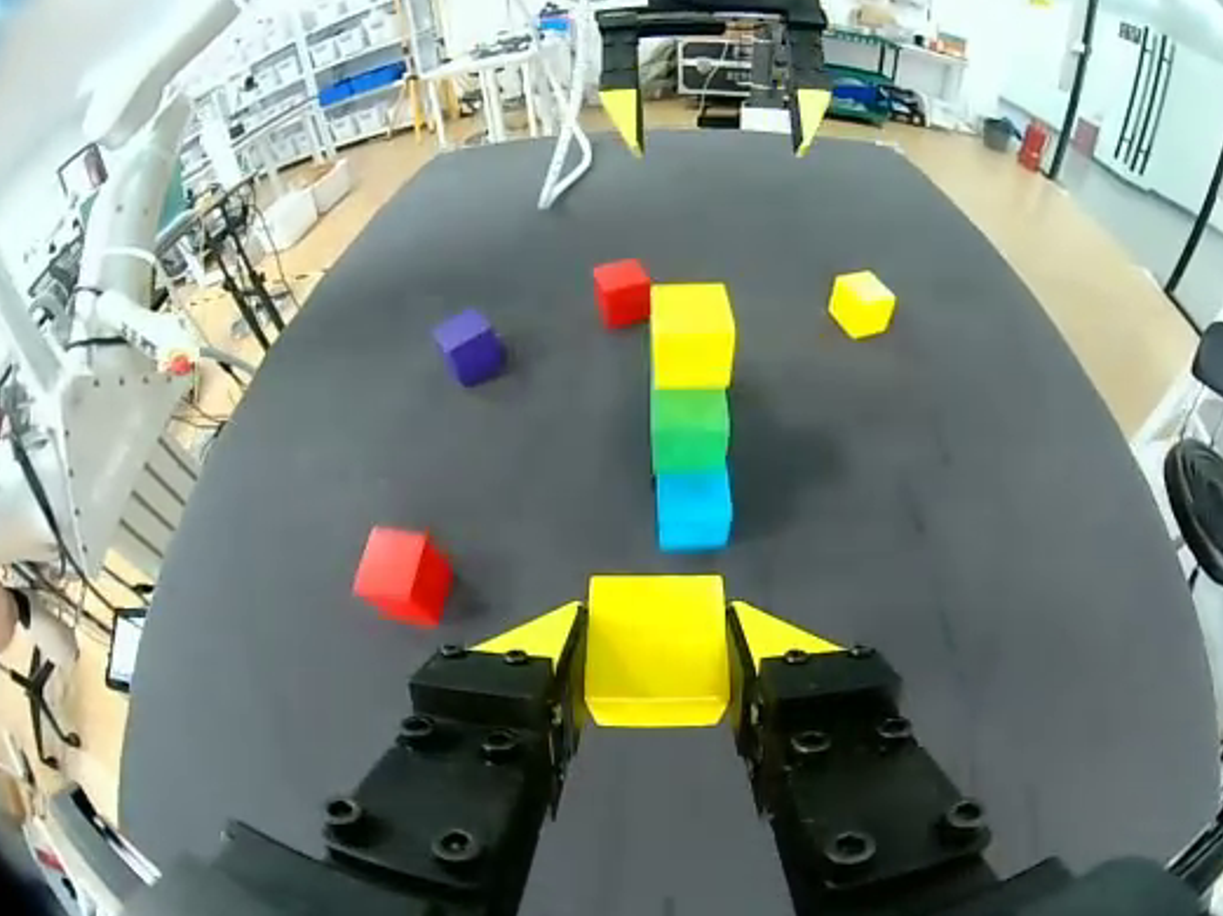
1. In the camera image, which way does the gripper travel when it goes straight from the yellow cube seen at 860,306 over to the purple cube seen at 468,341: left or right?
[a] left
[b] right
[a] left
2. To make space for a caption beside the red cube seen at 407,576, away from the yellow cube seen at 860,306, should the image be padded on the left or right edge?
[a] right
[b] left
[b] left
3. A laser rangefinder at the camera fires one pulse that strikes both the purple cube seen at 468,341 and the red cube seen at 407,576. Does the reflection off the purple cube seen at 468,341 come back later?
[a] no
[b] yes
[b] yes
4. If this photo were mirrored horizontally, which would appear on the left, the blue cube seen at 693,503 or the red cube seen at 407,576?
[a] the blue cube
[b] the red cube
[a] the blue cube
5. Counting objects from the left edge of the photo, would the blue cube seen at 693,503 be counted before the purple cube seen at 468,341?
[a] yes
[b] no
[b] no
